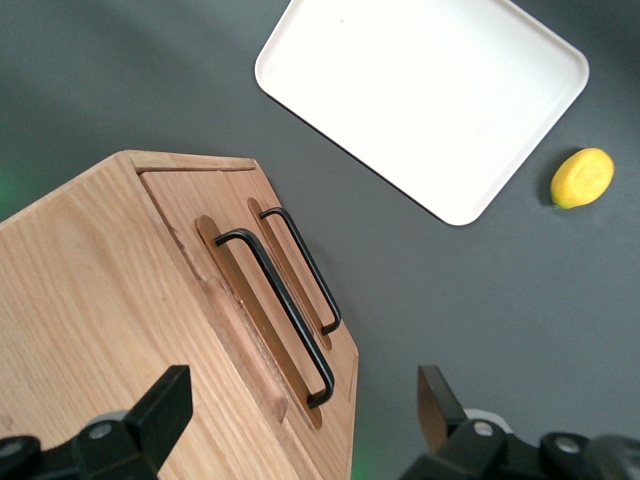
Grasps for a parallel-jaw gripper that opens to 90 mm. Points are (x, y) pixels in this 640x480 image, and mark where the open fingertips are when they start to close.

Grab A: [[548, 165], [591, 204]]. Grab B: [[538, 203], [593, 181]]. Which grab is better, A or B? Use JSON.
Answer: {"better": "A", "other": "finger_hits_object"}

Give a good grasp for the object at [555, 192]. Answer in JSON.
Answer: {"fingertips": [[560, 210], [584, 144]]}

